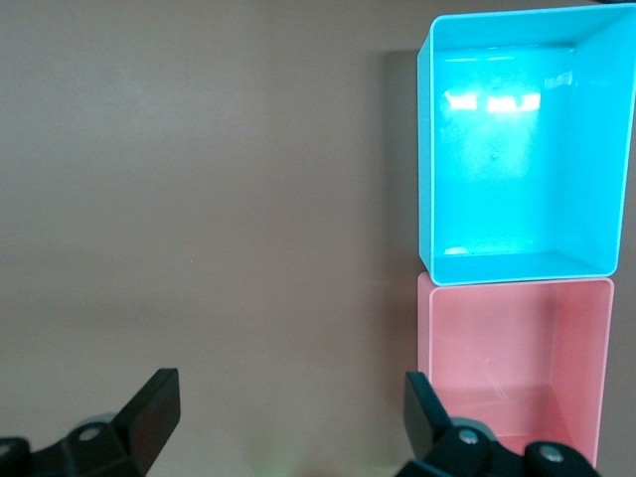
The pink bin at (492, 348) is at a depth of 62.1cm.
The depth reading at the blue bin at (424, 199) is 52.2cm.
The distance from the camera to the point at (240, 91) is 54.4cm.
